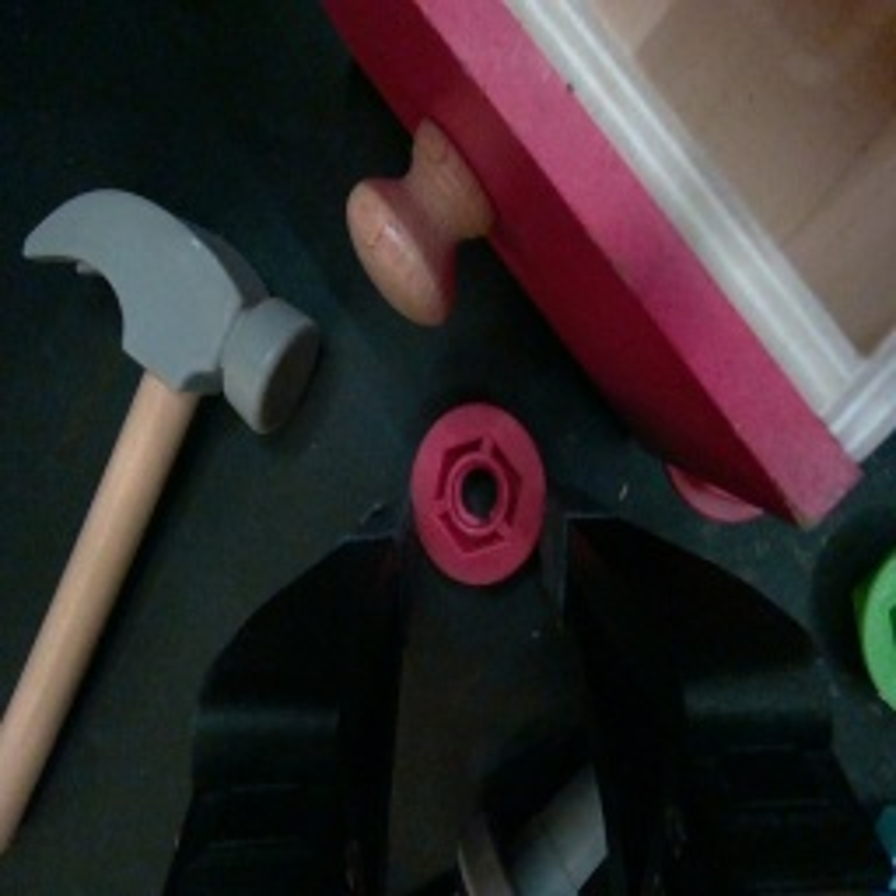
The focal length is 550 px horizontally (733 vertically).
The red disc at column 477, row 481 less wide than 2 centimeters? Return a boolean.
False

